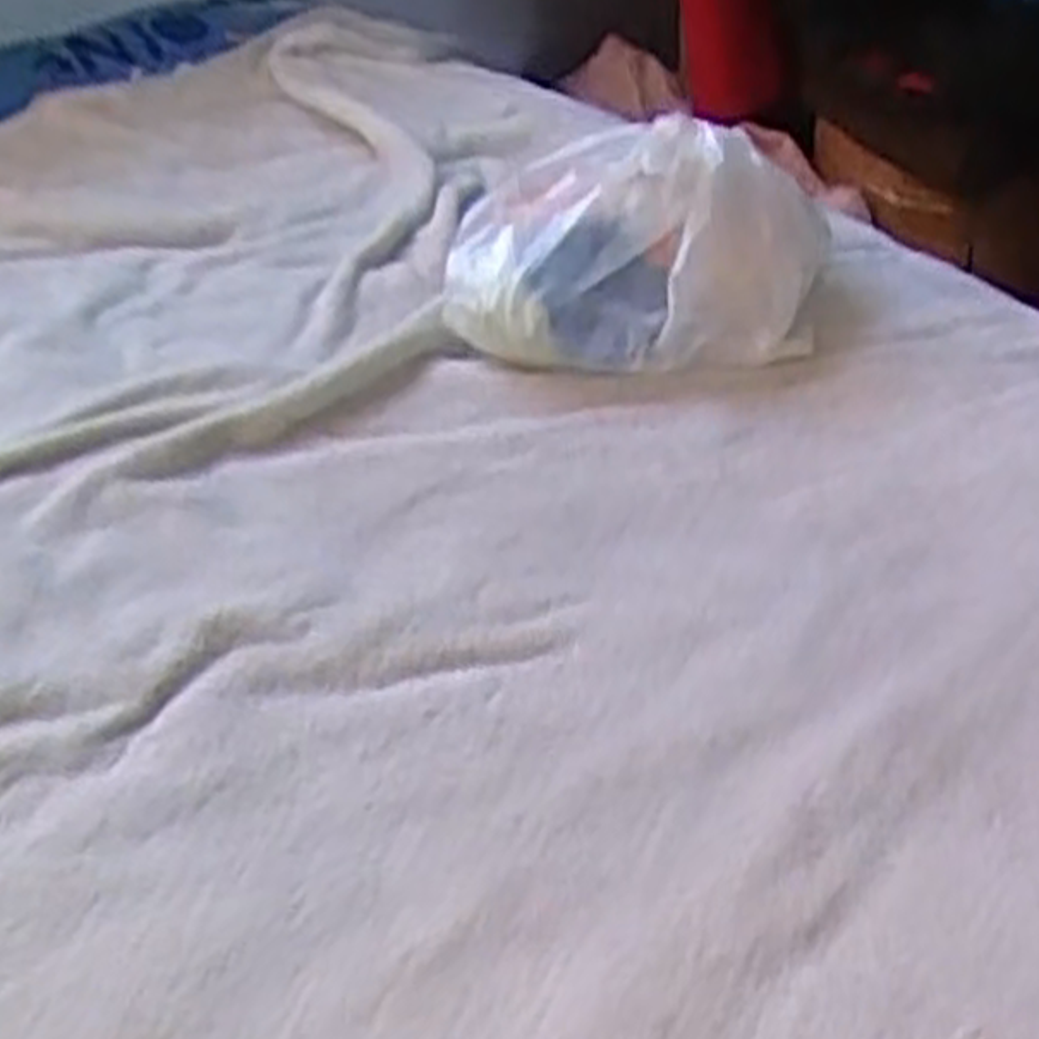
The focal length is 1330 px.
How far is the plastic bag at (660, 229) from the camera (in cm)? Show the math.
Endpoints: (450, 246), (830, 246)
Physical span ≈ 24.5 cm
Span in the image = 830 - 450 = 380 px
Depth = focal length * physical span / span in the image = 1330 * 24.5 / 380 = 85.8 cm
